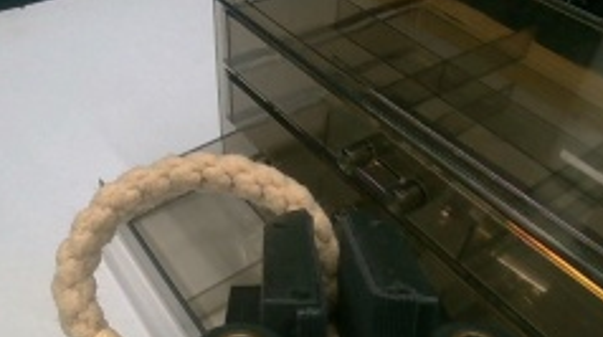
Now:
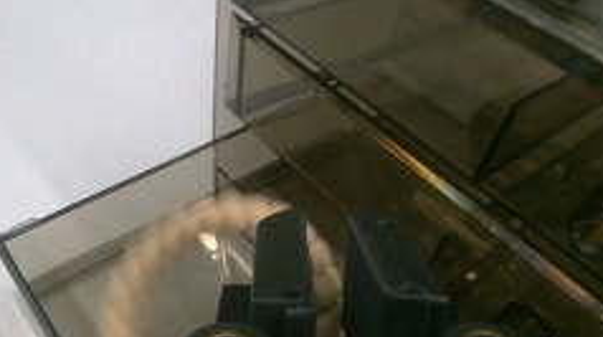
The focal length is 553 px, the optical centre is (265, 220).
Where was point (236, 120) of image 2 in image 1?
[232, 125]
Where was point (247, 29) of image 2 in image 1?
[231, 76]
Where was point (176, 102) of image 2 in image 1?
[207, 118]
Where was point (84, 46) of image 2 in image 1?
[150, 83]
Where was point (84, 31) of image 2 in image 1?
[150, 73]
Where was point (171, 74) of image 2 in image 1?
[204, 100]
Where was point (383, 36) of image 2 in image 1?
[286, 82]
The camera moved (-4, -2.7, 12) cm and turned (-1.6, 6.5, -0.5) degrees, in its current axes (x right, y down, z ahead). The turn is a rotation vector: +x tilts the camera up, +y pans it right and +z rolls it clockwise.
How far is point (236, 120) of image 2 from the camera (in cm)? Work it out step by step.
Same point in image 1: (232, 125)
Lens distortion: small
Without the rotation = (232, 125) rotated by (1.6, -6.5, 0.5) degrees = (169, 107)
Shift in x = 169 - 236 = -67 px
Pixels from centre = 169 - 265 = -96 px
Depth = (focal length × move right - pixels from centre × move ahead) / shift = (553 × (-4) - (-96) × 12) / (-67) = (-2212 - (-1152)) / (-67) = -1060 / (-67) = 15.8 cm
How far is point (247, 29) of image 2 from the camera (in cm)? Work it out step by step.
Same point in image 1: (231, 76)
Lens distortion: small
Without the rotation = (231, 76) rotated by (1.6, -6.5, 0.5) degrees = (168, 57)
Shift in x = 168 - 247 = -79 px
Pixels from centre = 168 - 265 = -97 px
Depth = (focal length × move right - pixels from centre × move ahead) / shift = (553 × (-4) - (-97) × 12) / (-79) = (-2212 - (-1164)) / (-79) = -1048 / (-79) = 13.3 cm
